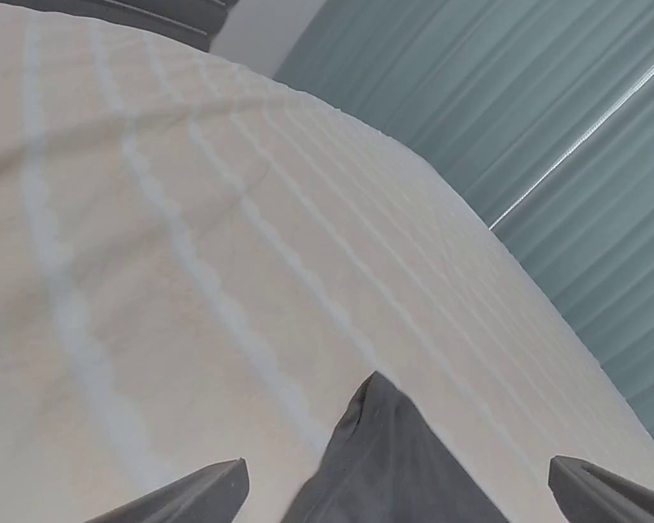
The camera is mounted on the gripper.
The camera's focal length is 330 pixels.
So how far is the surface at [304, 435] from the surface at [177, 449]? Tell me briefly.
Roughly 6.1 centimeters in a straight line.
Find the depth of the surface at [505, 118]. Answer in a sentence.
The surface at [505, 118] sits about 121.4 centimeters away.
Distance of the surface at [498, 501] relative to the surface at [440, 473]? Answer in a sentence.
My estimate is 6.8 centimeters.
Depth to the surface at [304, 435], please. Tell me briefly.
Maybe 15.0 centimeters.
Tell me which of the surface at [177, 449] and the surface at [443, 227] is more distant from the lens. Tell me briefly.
Looks like the surface at [443, 227].
